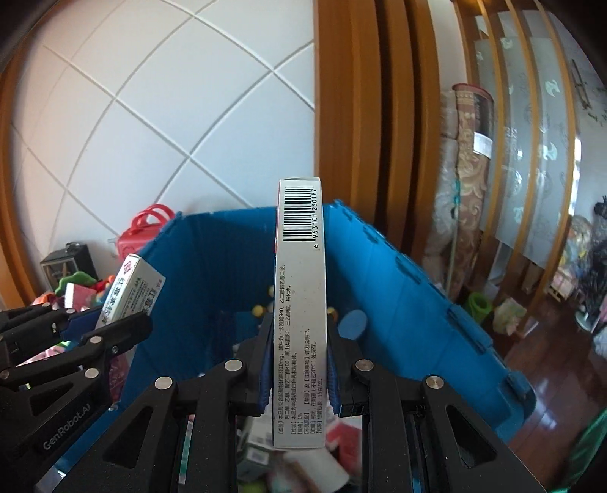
Q: How wide should I open the fingers to get around the long box at (300, 286)? A rough figure will do. Don't use digits.
A: Two centimetres.
Q: Depth estimate for the crate, please. A rough figure will do. Don't use digits.
A: Fifty-seven centimetres.
